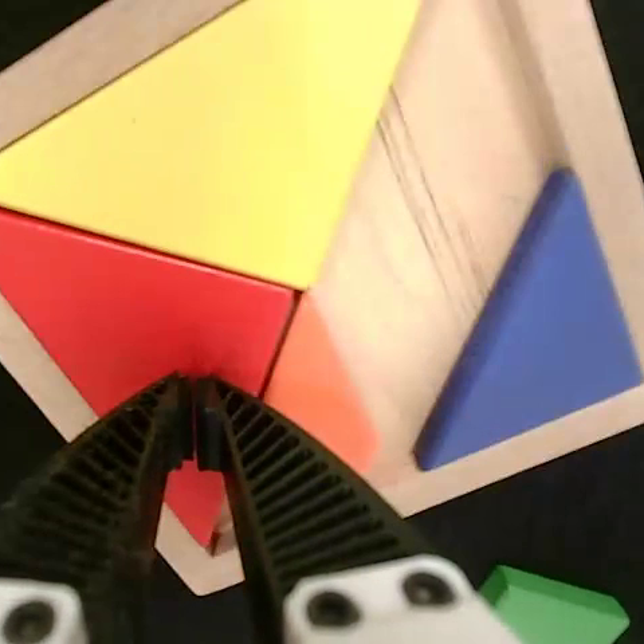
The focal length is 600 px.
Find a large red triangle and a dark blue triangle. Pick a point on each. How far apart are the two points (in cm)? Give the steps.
Large red triangle: pixel (108, 302), depth ≈ 11.4 cm
Dark blue triangle: pixel (544, 330), depth ≈ 11.8 cm
Difference across the image ≈ 8.4 cm
Depth difference = 11.8 - 11.4 = 0.4 cm
Distance = sqrt(difference across the image^2 + depth difference^2) = sqrt(8.4^2 + 0.4^2) = 8.4 cm
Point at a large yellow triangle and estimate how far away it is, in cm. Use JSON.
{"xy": [215, 149], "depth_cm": 10.1}
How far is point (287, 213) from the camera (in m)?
0.106
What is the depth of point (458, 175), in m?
0.109
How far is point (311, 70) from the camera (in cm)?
9.6
